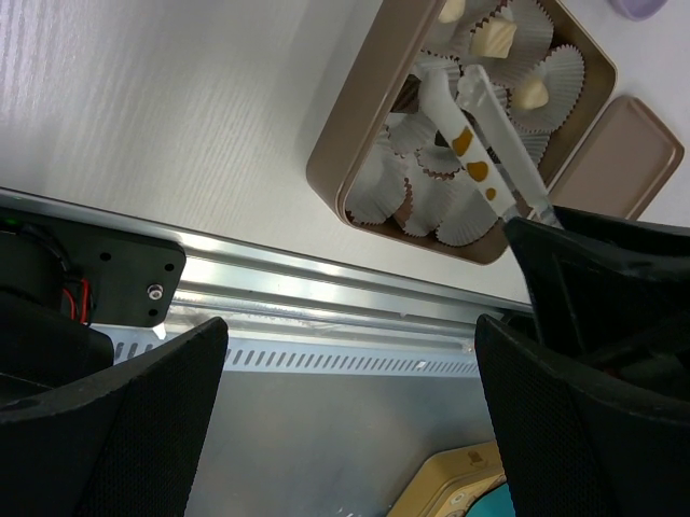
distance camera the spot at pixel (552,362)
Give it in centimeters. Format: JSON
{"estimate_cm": 9.3}
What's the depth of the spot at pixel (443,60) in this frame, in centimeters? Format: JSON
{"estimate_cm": 28.4}
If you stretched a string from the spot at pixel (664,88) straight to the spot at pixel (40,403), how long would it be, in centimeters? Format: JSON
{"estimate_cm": 57.4}
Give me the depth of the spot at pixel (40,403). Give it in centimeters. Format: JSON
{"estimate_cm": 7.0}
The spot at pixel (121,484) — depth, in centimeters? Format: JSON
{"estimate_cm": 8.2}
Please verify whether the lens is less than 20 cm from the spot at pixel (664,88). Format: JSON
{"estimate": false}
